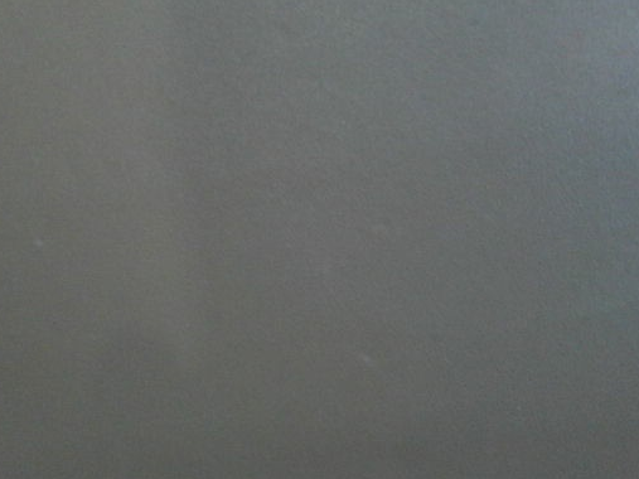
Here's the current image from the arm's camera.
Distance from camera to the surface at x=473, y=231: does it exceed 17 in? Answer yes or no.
No

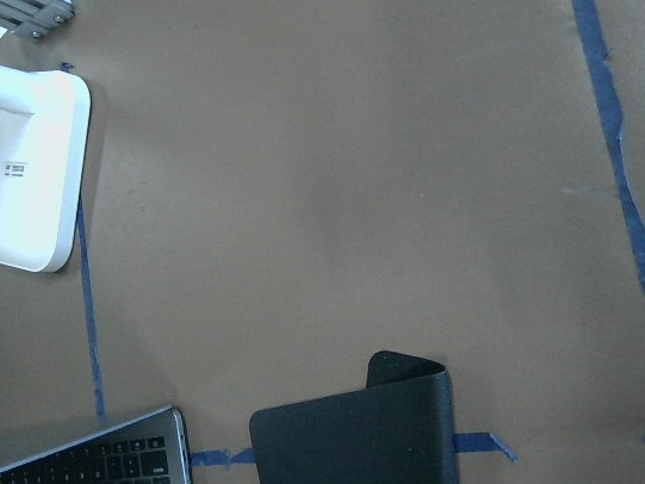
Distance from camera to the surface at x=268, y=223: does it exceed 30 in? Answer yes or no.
No

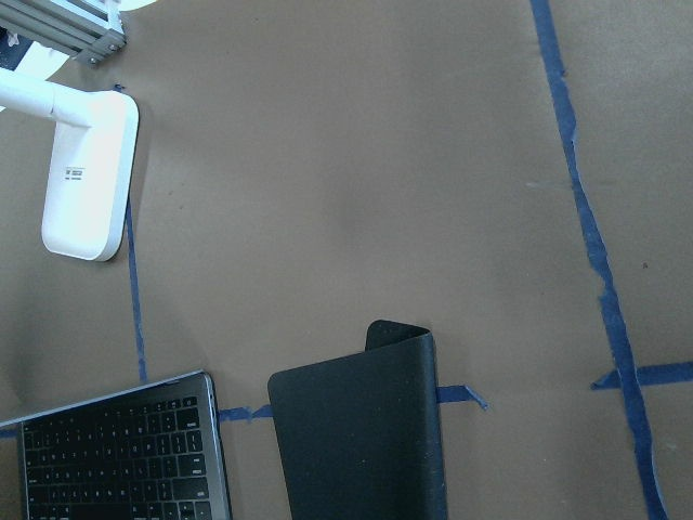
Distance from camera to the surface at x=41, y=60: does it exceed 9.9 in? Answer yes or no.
Yes

